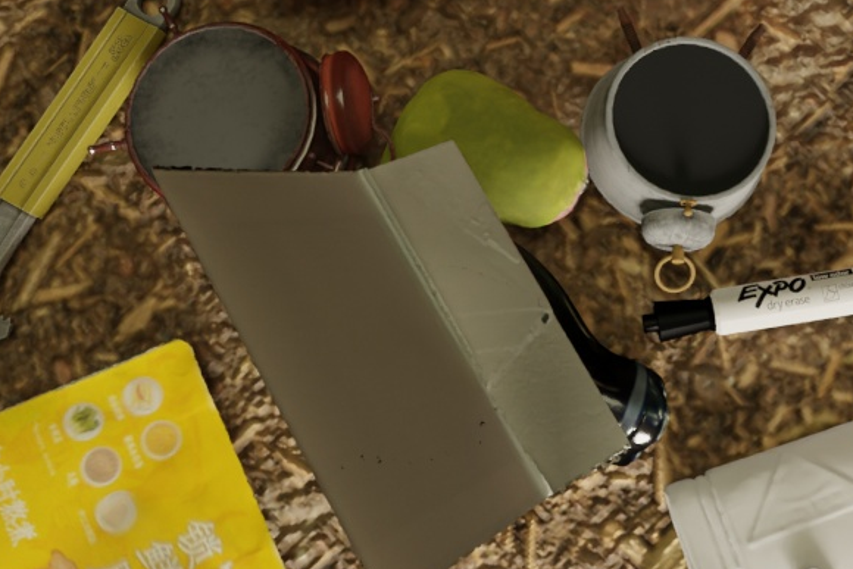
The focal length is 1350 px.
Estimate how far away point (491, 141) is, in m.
0.703
